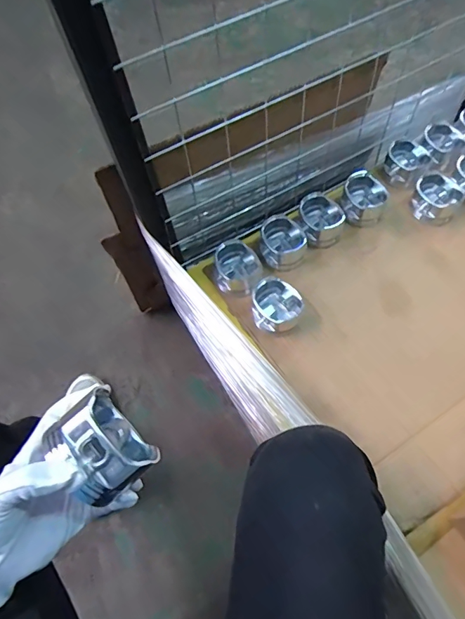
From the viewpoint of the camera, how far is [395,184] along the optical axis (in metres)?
0.765

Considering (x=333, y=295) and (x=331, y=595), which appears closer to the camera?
(x=331, y=595)

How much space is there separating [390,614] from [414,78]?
747mm

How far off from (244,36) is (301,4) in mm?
74

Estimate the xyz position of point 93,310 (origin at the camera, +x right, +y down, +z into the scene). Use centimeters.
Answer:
(-31.1, 0.2, 95.7)

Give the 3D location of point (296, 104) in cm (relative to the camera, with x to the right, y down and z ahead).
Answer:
(8.6, -27.9, 58.0)

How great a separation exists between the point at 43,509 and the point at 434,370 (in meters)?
0.516

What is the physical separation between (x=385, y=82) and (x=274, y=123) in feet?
0.659

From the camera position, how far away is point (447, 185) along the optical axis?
2.331ft

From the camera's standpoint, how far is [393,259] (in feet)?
2.288

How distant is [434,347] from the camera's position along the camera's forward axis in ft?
2.047

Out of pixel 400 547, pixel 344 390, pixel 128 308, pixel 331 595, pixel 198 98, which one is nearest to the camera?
pixel 331 595

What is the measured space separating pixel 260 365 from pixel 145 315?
489mm

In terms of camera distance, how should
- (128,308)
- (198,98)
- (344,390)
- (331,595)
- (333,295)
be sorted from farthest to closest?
1. (128,308)
2. (333,295)
3. (344,390)
4. (198,98)
5. (331,595)

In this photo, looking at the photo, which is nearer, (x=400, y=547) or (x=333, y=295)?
(x=400, y=547)

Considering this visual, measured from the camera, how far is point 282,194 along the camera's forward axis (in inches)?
28.74

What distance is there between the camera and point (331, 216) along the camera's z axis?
700 millimetres

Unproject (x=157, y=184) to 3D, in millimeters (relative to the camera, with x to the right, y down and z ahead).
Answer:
(-99, -164, 563)

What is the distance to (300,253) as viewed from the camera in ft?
2.242

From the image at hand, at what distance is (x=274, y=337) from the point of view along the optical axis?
0.646m

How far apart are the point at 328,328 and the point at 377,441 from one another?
174 mm

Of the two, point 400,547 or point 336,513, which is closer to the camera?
point 336,513

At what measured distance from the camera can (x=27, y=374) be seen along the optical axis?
0.899 metres
